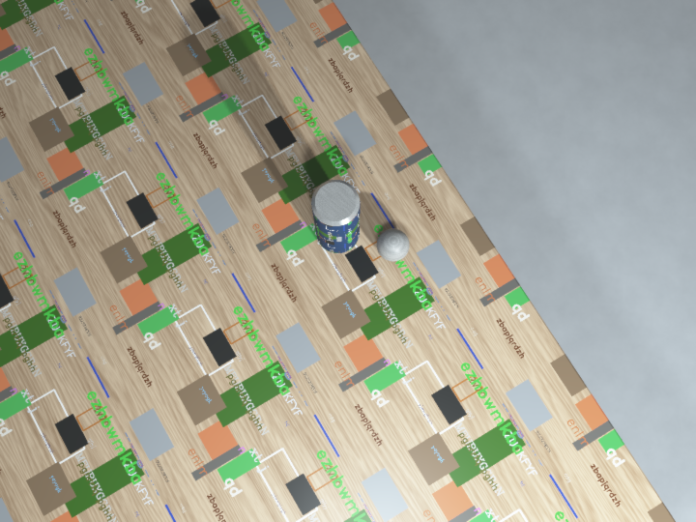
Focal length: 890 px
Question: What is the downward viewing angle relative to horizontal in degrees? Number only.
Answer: 77

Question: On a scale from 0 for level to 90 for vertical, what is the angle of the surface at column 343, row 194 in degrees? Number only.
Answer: 0

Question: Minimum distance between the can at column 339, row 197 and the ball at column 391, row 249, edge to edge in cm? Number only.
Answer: 2.3

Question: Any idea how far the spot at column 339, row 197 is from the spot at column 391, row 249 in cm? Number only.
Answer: 11.9

